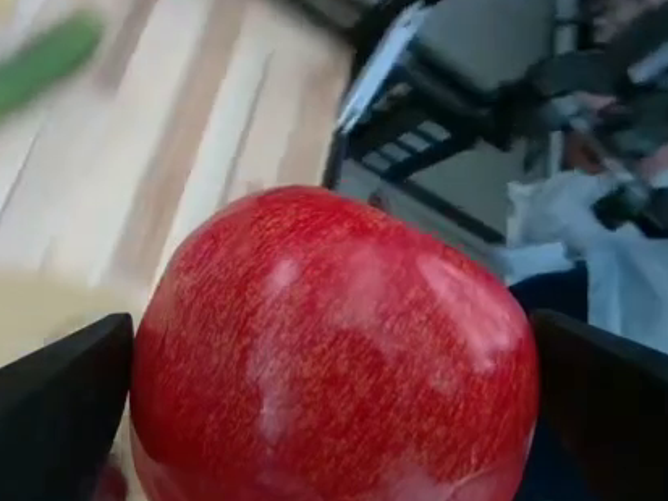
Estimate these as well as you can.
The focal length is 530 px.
Q1. Pixel [397, 440] is how far from the camera? [centimeters] Answer in a sentence.
A1. That's 8.4 cm.

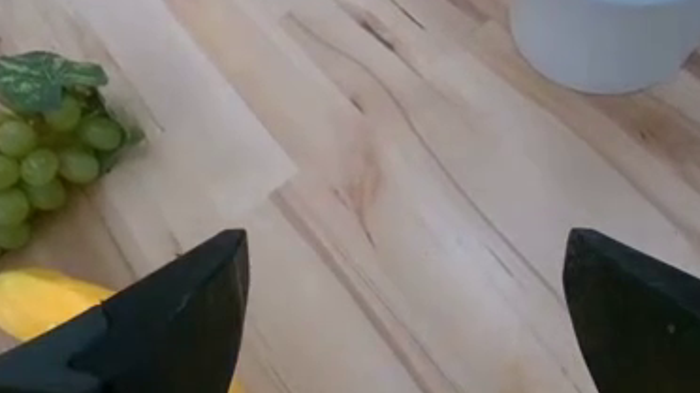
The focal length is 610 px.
Q2. Pixel [576, 19] is how far from the camera? [centimeters] Answer in a sentence.
A2. That's 25.1 cm.

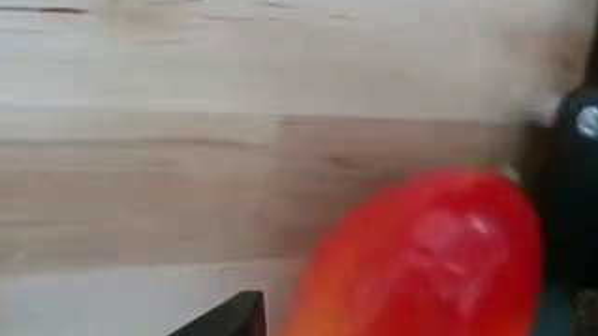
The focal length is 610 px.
Q3. Pixel [179, 318] is how far from the camera? [centimeters] Answer in a sentence.
A3. That's 18.5 cm.

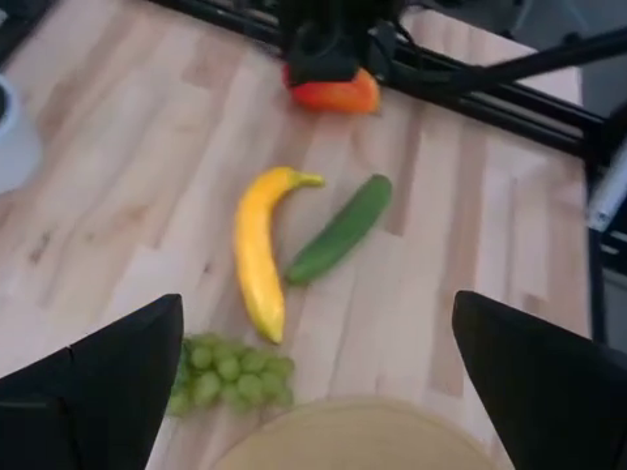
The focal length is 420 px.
Q4. Pixel [118, 56] is how far from the camera? [centimeters] Answer in a sentence.
A4. That's 49.1 cm.

